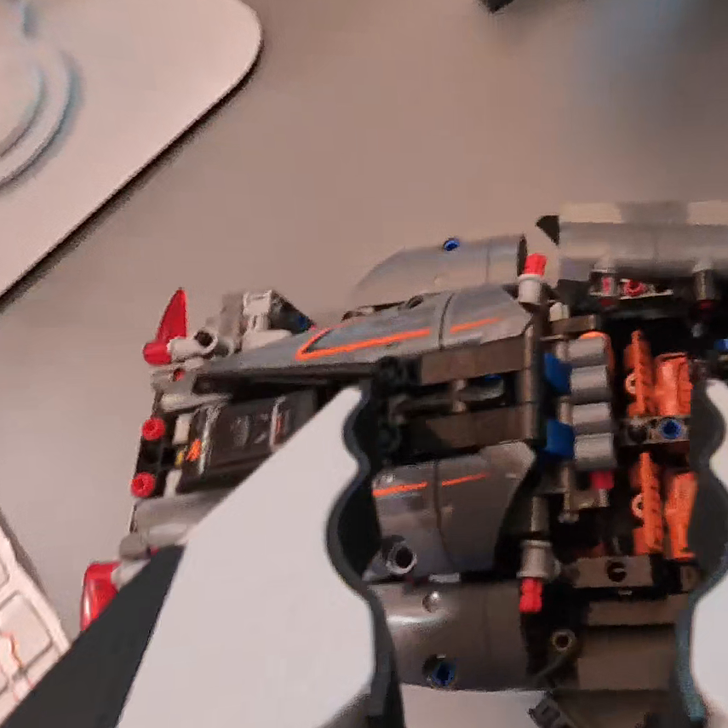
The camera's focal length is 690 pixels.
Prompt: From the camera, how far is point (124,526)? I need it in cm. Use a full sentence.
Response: Seen from the camera, point (124,526) lies at a depth of 25.4 centimetres.

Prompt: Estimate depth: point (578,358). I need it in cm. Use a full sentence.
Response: Point (578,358) sits 15.2 centimetres from the camera.

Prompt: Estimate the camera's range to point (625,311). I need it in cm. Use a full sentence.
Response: The camera sees point (625,311) at a depth of 16.8 centimetres.

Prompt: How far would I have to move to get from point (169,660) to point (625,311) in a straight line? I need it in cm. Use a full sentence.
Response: Measured point to point, point (169,660) and point (625,311) are 13.4 centimetres apart.

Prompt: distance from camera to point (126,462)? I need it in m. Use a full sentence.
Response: Seen from the camera, point (126,462) lies at a depth of 0.265 metres.

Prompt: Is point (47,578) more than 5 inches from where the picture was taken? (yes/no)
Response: Yes

